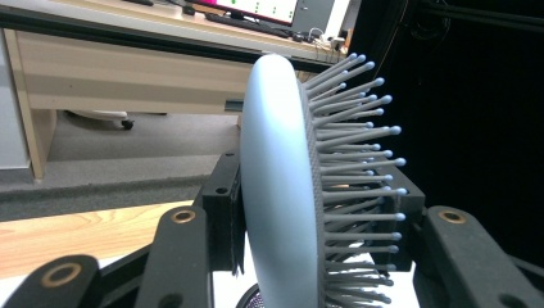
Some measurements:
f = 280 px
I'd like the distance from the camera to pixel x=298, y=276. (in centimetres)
6.8 cm.

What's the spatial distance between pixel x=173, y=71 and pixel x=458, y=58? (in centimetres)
121.1 cm.

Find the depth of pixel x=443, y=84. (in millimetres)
1219 mm.

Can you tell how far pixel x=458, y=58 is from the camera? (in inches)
45.2 in.

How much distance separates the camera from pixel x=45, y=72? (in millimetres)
1024 mm.

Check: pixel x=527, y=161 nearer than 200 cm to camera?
Yes.

